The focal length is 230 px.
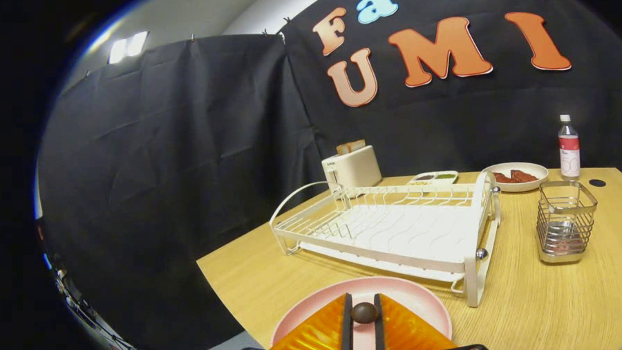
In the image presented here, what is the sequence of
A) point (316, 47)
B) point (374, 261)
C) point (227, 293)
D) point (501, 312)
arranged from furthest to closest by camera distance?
1. point (316, 47)
2. point (227, 293)
3. point (374, 261)
4. point (501, 312)

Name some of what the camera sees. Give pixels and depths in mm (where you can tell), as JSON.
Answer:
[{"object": "bottle", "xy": [569, 147]}, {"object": "dish rack", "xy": [396, 232], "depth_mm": 394}, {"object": "wire basket", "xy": [565, 220]}, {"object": "tabletop", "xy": [555, 319]}, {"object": "toaster", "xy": [352, 167], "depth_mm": 695}, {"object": "plate", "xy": [427, 299], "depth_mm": 184}]

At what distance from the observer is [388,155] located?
957mm

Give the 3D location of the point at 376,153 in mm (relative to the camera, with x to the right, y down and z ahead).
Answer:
(294, -115, 1003)

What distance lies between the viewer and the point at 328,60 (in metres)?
1.042

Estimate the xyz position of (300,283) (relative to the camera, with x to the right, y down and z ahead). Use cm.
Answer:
(-2.5, 20.4, 33.8)

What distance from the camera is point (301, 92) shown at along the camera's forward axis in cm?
128.5

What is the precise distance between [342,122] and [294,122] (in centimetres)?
27.2

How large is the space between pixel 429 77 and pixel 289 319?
2.953 feet

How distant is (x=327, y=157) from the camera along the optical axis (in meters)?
1.241

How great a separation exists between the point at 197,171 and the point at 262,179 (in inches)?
12.94

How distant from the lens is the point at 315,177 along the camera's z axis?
1.220 meters

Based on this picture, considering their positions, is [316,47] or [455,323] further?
[316,47]

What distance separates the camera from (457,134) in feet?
2.210

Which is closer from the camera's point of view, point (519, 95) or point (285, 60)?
point (519, 95)

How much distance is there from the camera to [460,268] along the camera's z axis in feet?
0.520

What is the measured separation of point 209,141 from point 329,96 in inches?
25.39

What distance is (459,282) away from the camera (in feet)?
0.668
